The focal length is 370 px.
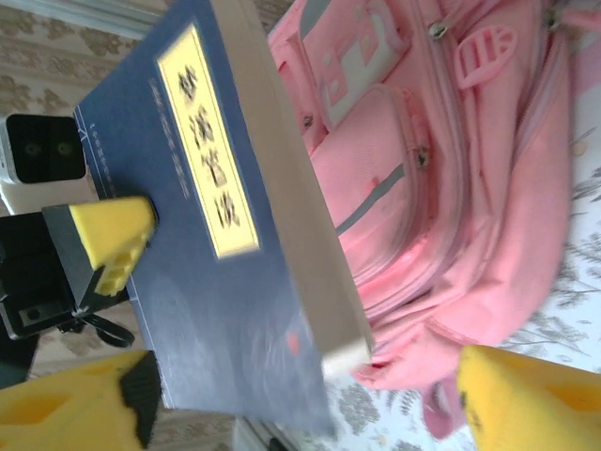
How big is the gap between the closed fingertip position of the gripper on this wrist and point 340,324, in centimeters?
5.7

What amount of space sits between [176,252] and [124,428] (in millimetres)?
108

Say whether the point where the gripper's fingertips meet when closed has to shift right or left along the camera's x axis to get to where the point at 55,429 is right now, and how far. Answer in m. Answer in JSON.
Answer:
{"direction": "left", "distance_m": 0.041}

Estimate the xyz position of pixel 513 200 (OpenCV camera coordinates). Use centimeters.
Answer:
(12.7, -1.5, 22.0)

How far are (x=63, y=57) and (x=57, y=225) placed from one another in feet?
2.109

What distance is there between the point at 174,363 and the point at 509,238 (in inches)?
8.12

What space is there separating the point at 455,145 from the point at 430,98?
0.145 feet

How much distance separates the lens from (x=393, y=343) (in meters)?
0.267

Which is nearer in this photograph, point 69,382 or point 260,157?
point 69,382

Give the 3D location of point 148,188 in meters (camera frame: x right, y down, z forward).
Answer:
(-0.077, -0.018, 0.183)

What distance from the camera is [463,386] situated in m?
0.092

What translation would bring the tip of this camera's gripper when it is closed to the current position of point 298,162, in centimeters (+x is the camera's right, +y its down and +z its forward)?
(-0.3, -6.1, 5.5)

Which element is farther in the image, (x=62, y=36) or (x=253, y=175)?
(x=62, y=36)

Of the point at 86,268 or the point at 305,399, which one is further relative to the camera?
the point at 86,268

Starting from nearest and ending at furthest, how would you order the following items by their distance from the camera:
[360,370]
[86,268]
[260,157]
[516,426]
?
[516,426] → [260,157] → [86,268] → [360,370]

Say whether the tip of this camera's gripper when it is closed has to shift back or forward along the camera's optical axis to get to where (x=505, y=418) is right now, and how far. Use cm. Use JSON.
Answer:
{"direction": "back", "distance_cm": 2.0}

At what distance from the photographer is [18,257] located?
0.658ft

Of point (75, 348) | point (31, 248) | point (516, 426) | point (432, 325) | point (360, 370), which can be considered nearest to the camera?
point (516, 426)

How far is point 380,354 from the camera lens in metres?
0.281

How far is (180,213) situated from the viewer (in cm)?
17.0

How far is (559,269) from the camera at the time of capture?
23.3 cm

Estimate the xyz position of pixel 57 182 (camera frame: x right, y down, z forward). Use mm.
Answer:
(-155, -27, 229)

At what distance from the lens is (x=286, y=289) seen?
138 mm

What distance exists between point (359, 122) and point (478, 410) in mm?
265

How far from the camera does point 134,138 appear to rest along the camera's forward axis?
182 millimetres

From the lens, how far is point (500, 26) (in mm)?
225

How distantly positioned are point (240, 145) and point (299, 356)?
0.083 m
